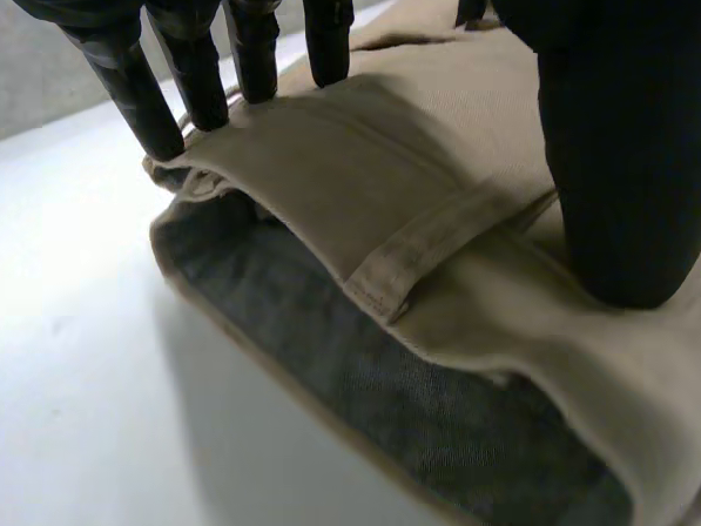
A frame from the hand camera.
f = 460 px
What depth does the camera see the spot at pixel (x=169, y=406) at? Looks like 27.1 cm.
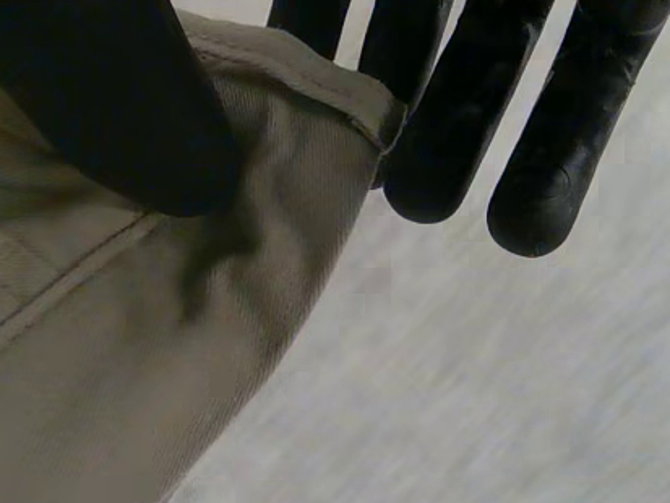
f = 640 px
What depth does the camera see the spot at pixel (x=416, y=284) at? Looks like 69.9 cm.
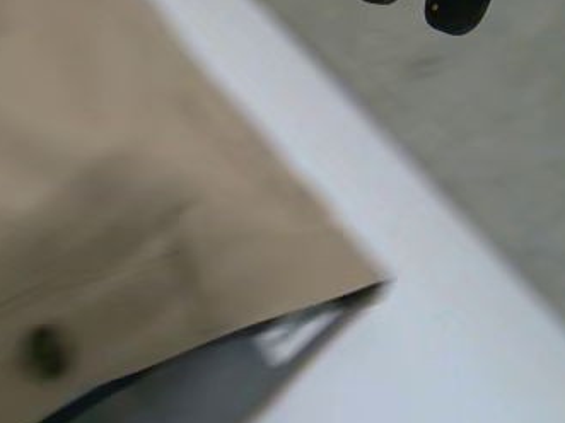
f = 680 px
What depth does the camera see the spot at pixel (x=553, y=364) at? Looks like 61.3 cm.
